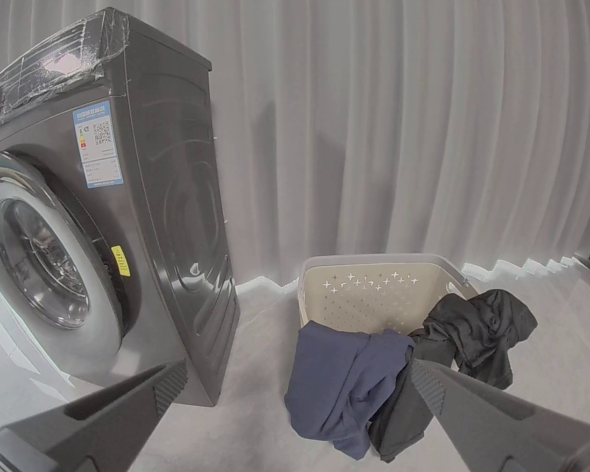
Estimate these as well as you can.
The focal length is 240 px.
please estimate depth for pixel (351, 223) Approx. 897 mm.
How far into the scene is pixel (296, 27), counting from the camera? Approx. 635 mm.
Compute the norm of the vector from pixel (360, 457) to pixel (121, 286). Approx. 583 mm.
Where along the depth axis is pixel (207, 88), counting from the camera? Approx. 541 mm.
Is it the case that pixel (121, 286) is closer to the camera than pixel (466, 148)? Yes.
How far off is pixel (357, 446) from whoever took this picture? Approx. 391 mm.
Could you estimate how far pixel (360, 457) is from the camera? Approx. 396 mm.
